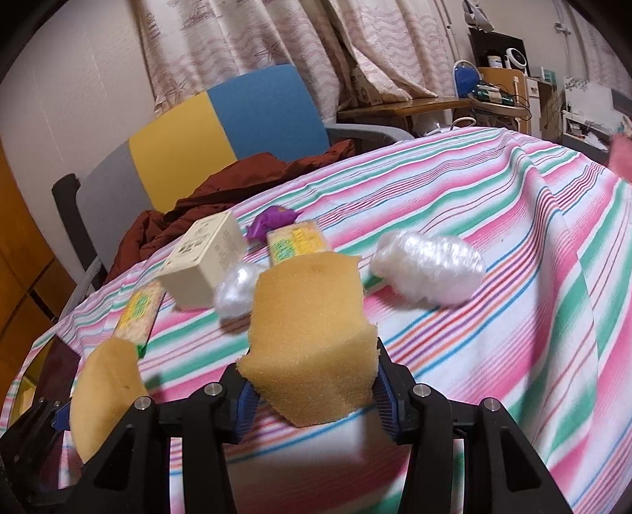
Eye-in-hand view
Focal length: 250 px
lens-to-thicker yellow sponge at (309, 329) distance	89 millimeters.
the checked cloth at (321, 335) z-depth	Not in frame.
